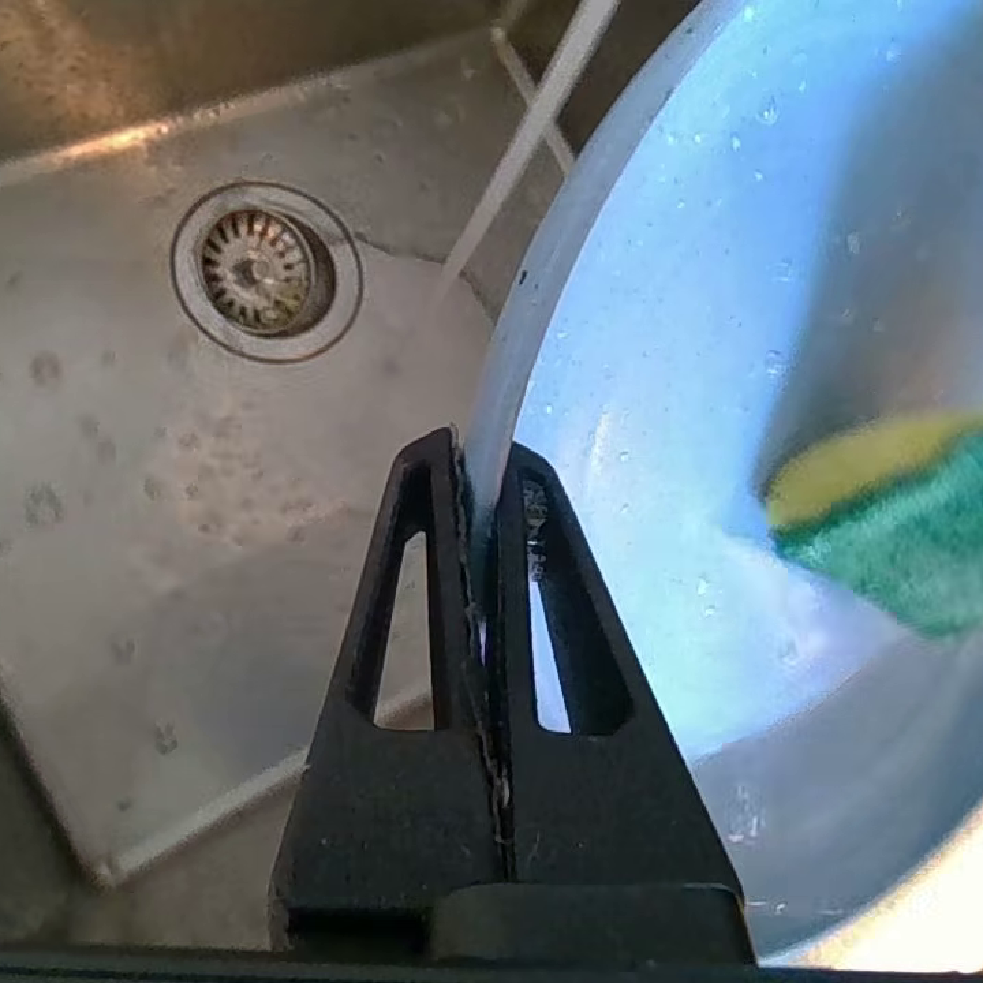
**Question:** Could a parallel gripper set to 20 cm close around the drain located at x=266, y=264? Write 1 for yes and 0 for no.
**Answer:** 1

